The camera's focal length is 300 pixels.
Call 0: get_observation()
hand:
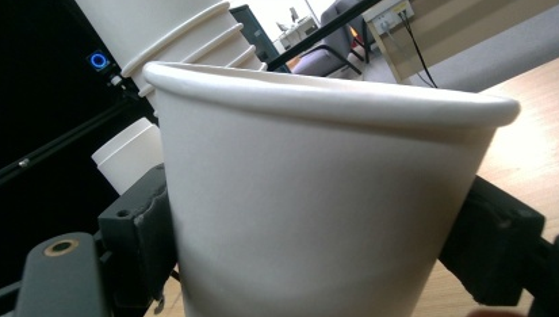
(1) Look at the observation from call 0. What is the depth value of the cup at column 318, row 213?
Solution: 0.05 m
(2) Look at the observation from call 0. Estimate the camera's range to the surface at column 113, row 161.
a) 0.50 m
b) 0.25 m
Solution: b
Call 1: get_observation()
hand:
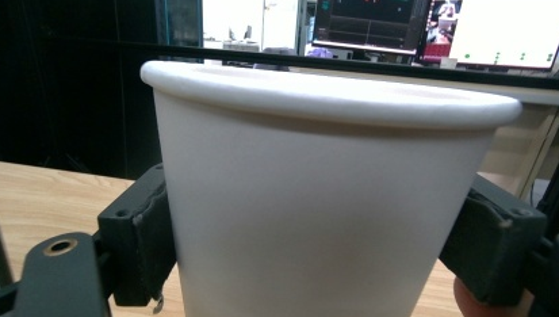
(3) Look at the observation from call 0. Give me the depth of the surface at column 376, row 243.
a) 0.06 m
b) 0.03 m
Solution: a
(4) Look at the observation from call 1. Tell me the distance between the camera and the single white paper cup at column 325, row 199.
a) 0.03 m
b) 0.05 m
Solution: b
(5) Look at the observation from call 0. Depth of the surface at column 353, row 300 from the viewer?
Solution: 0.06 m
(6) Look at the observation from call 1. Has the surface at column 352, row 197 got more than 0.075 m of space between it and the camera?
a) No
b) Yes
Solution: a
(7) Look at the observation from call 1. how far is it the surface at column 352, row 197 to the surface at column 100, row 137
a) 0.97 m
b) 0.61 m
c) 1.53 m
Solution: c
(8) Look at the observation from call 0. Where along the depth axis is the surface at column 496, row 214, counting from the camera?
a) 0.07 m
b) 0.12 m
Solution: a
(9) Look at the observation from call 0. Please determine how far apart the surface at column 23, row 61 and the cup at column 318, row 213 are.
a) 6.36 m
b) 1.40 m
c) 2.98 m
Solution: b
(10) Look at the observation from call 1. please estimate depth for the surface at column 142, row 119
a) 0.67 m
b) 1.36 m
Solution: b
